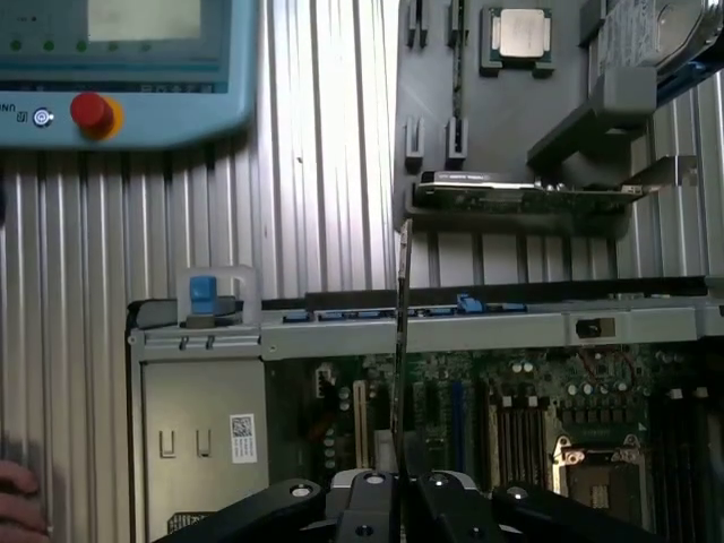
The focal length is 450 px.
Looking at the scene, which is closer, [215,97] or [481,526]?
[481,526]

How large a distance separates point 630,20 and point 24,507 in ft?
2.09

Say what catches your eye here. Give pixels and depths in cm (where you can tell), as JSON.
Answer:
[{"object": "ram", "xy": [402, 329]}, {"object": "processor", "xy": [517, 34], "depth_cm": 38.1}, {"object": "teach pendant", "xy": [114, 68], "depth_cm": 38.0}, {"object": "wider green expansion card", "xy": [519, 199], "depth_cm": 33.6}]

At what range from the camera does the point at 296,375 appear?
0.33 metres

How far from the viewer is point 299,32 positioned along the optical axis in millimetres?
412

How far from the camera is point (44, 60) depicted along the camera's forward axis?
1.260 ft

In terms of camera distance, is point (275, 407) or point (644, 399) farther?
point (644, 399)

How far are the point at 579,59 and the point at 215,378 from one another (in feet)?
1.31

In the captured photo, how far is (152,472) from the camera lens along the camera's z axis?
23.5 cm

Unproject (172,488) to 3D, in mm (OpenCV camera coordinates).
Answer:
(-100, 112, 235)

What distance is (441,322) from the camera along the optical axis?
0.751 feet

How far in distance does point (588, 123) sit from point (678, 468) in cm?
29.7

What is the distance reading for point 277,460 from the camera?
0.846 ft

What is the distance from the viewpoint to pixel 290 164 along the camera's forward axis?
40.8 cm

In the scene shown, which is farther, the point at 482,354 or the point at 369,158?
the point at 369,158

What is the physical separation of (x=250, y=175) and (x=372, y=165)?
0.11 meters

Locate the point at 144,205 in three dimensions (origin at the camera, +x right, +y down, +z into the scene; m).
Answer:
(-0.201, -0.066, 0.411)

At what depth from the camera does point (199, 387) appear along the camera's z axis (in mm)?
236
